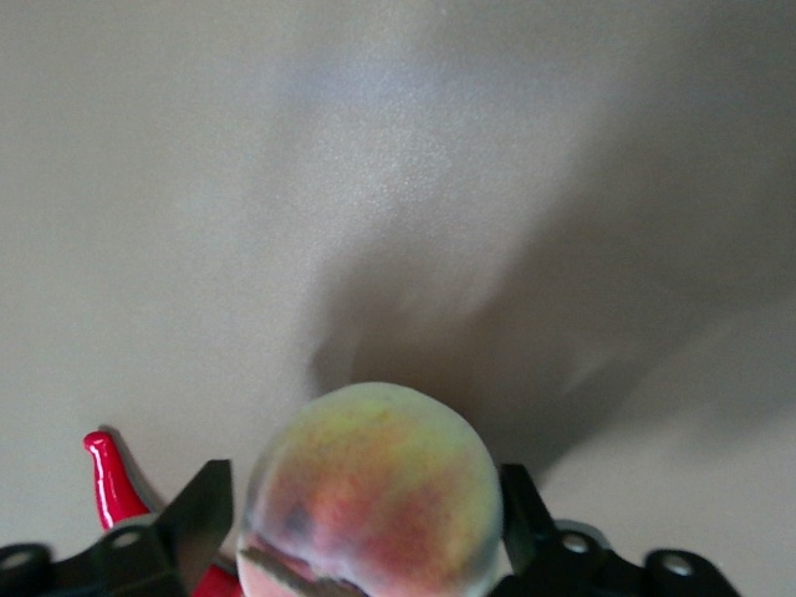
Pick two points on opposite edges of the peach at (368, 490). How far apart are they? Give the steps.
Real span: about 6.7 cm
Endpoints: (250, 490), (499, 490)
Span in pixels = 499 - 250 = 249 px
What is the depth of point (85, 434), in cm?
23.0
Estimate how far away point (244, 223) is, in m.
0.161
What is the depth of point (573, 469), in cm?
16.2
